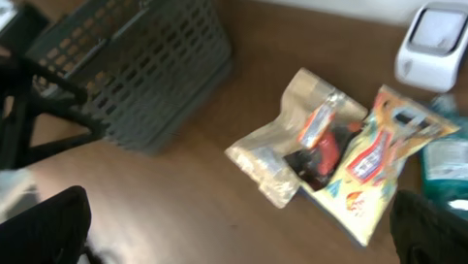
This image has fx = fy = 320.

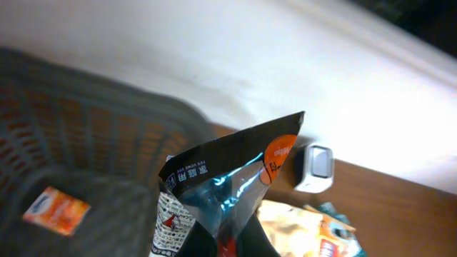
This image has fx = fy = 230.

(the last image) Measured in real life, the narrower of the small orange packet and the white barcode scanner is the small orange packet.
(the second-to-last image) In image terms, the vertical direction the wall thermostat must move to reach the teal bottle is down.
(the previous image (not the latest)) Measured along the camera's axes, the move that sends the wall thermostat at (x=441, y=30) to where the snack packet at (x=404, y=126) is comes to 9.9 cm to the left, 14.6 cm down and 7.3 cm back.
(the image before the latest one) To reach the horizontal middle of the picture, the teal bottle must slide left.
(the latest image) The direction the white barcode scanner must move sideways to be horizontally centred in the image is left.
